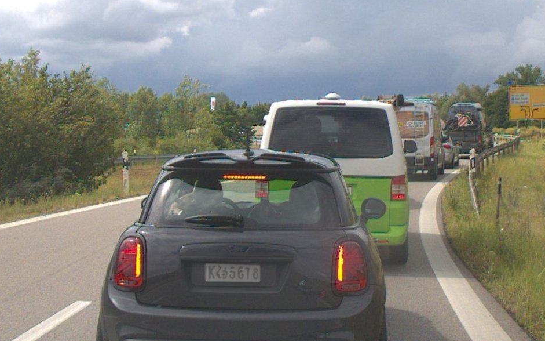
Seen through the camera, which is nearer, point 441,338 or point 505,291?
point 441,338

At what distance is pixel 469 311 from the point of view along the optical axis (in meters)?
8.45

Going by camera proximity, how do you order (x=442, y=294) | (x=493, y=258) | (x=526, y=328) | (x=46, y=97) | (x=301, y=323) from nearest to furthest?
1. (x=301, y=323)
2. (x=526, y=328)
3. (x=442, y=294)
4. (x=493, y=258)
5. (x=46, y=97)

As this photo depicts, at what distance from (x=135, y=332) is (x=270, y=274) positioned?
84 cm

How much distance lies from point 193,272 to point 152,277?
9.2 inches

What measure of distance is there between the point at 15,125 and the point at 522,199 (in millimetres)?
15721

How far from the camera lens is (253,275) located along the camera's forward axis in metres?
5.39

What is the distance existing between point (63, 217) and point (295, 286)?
1313cm

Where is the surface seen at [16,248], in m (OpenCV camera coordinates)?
(-3.54, 1.02, 13.00)

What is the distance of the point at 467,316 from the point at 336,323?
3122 mm

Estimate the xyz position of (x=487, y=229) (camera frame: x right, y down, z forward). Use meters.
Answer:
(3.17, 0.82, 13.80)

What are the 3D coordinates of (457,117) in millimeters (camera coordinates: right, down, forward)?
(9841, -2680, 49642)

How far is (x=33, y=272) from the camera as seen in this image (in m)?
10.6

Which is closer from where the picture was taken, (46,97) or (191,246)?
(191,246)

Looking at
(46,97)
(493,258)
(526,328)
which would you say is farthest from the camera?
(46,97)

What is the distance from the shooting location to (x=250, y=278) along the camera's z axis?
5257 mm

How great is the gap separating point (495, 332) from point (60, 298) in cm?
401

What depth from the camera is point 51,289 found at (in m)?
9.49

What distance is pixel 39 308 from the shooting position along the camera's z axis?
8430 millimetres

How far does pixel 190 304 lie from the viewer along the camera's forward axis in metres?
5.34

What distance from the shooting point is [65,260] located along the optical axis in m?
11.7

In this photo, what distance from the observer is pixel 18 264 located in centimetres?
1132

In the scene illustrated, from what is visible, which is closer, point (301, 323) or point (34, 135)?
point (301, 323)
